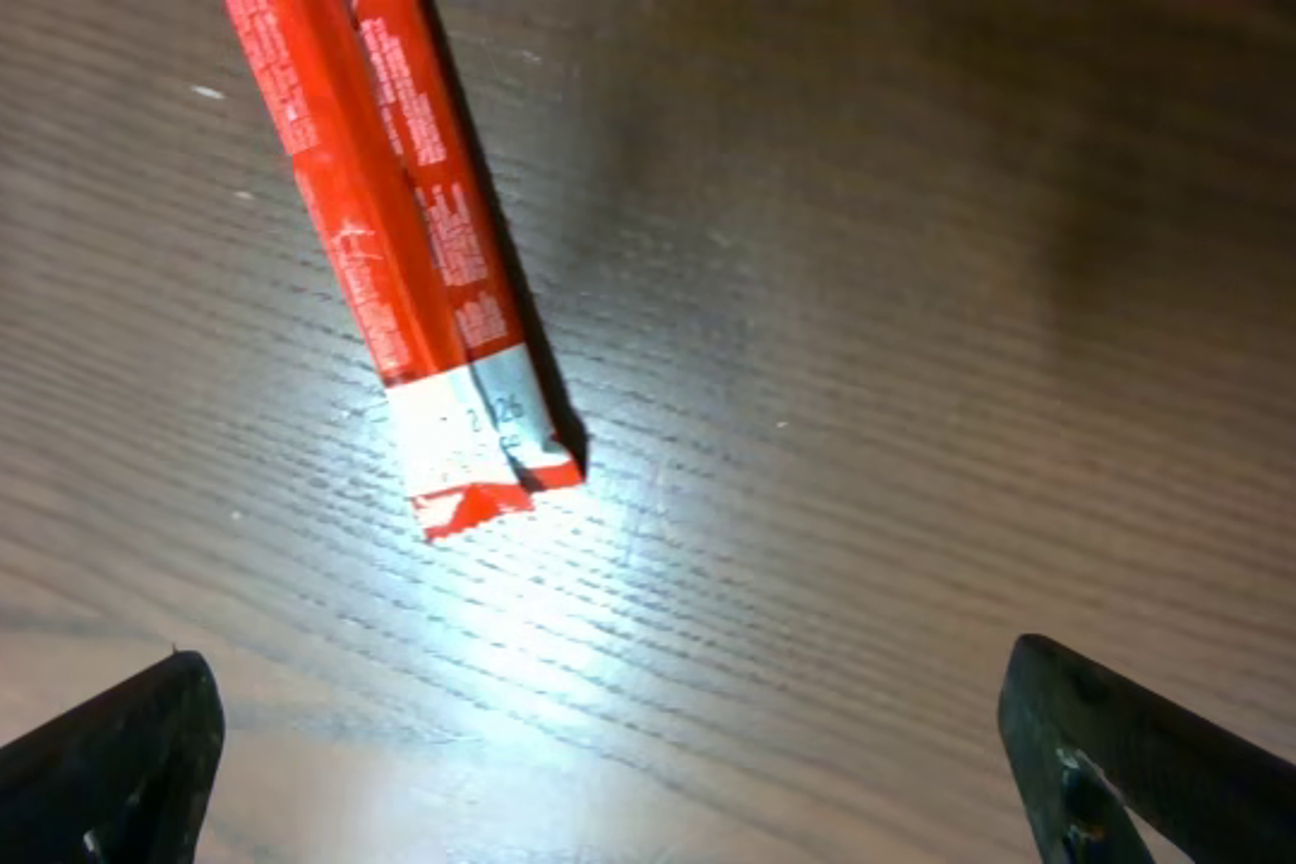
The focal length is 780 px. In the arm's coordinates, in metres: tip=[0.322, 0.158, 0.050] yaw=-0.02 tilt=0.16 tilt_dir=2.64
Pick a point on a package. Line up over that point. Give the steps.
Package: pixel (346, 63)
Going straight down, the gripper lands at: (638, 499)
Offset right in the picture ≈ -0.046 m
Offset up in the picture ≈ 0.076 m
Picture right, in the arm's axes = (cos(yaw), sin(yaw)) = (cos(-0.02), sin(-0.02)) = (1.000, -0.020)
Picture up, in the arm's axes = (-sin(yaw), cos(yaw)) = (0.020, 1.000)
Move = offset right * picture right + offset up * picture up = -0.046 * (1.000, -0.020) + 0.076 * (0.020, 1.000) = (-0.044, 0.077) m
New position = tip + move = (0.322, 0.158) + (-0.044, 0.077) = (0.278, 0.235) m
Length of the move = sqrt((-0.044)^2 + 0.077^2) = 0.089 m
Already lined up (within 0.02 m)? 0.089 >= 0.02, so no
